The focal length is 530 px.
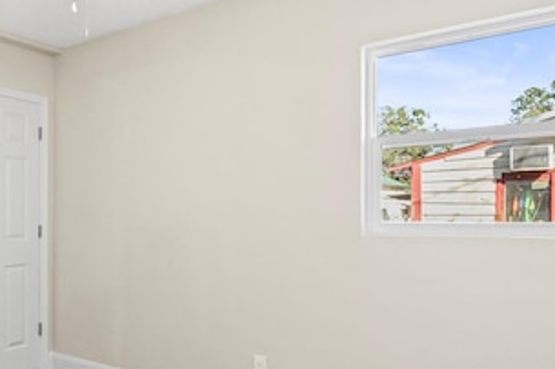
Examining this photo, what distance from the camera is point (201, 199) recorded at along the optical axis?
11.2 feet

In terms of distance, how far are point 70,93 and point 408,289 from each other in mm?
2868

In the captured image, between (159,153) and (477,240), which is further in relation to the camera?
(159,153)

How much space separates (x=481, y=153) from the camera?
276cm

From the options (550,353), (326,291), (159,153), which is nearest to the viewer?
(550,353)

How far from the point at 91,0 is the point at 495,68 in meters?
2.22

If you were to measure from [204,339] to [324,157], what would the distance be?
4.44 feet

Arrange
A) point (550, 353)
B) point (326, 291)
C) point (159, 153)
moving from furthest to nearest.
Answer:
point (159, 153), point (326, 291), point (550, 353)

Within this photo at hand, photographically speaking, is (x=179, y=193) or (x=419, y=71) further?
(x=179, y=193)

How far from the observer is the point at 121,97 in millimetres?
3791

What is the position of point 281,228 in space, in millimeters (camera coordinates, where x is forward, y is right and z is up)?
(3109, 1, -255)

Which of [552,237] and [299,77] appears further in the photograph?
[299,77]

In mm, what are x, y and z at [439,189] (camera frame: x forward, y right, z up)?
(2826, 746, -39)

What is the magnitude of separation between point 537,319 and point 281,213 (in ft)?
4.21

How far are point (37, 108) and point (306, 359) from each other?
275cm

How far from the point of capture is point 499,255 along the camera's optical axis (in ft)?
8.60

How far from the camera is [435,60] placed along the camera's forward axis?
9.50 ft

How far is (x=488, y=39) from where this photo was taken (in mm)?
2797

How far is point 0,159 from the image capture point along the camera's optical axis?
365cm

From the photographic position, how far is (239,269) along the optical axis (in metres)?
3.23

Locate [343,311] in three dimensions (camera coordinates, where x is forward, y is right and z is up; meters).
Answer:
(2.92, 0.32, -0.68)

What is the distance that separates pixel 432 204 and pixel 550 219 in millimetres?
473

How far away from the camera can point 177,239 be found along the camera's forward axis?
348 cm
